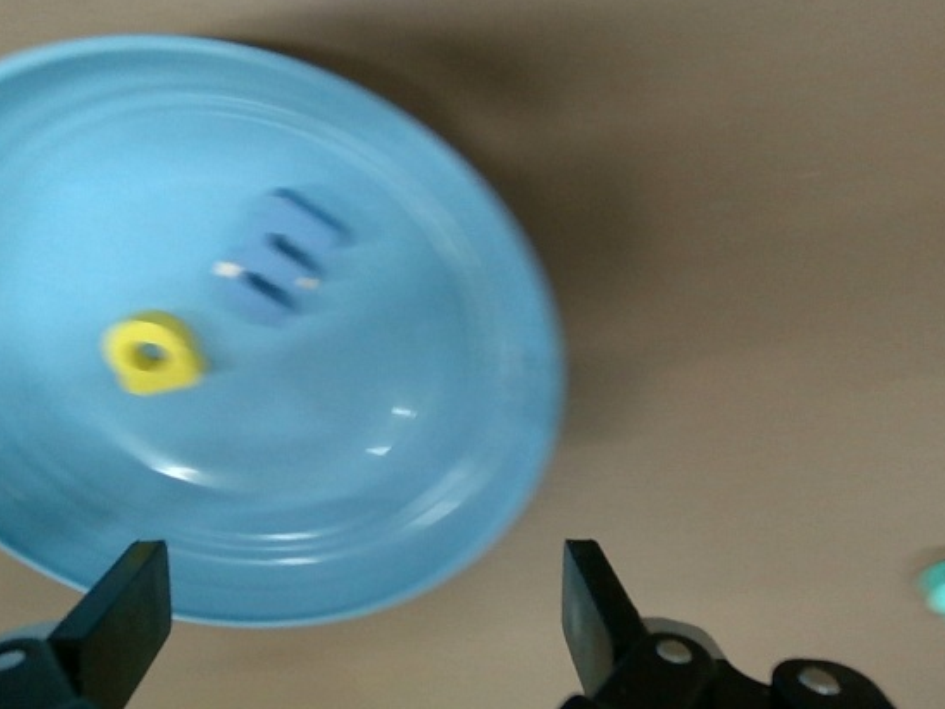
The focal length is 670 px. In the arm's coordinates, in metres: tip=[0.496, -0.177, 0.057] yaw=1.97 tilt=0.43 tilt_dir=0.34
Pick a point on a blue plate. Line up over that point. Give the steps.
Blue plate: pixel (361, 437)
Spot straight below the gripper: (382, 406)
Gap right in the picture ≈ -0.008 m
Gap up in the picture ≈ -0.013 m
Picture right, in the arm's axes = (cos(yaw), sin(yaw)) = (cos(1.97), sin(1.97)) = (-0.389, 0.921)
Picture up, in the arm's axes = (-sin(yaw), cos(yaw)) = (-0.921, -0.389)
Move = gap right × picture right + gap up × picture up = -0.008 × (-0.389, 0.921) + (-0.013) × (-0.921, -0.389) = (0.015, -0.002) m
Goal = tip + move = (0.496, -0.177) + (0.015, -0.002) = (0.511, -0.179) m
Length of the move = √(0.015² + (-0.002)²) = 0.015 m
Lined up before moving (within 0.02 m)? 0.015 < 0.02, so yes
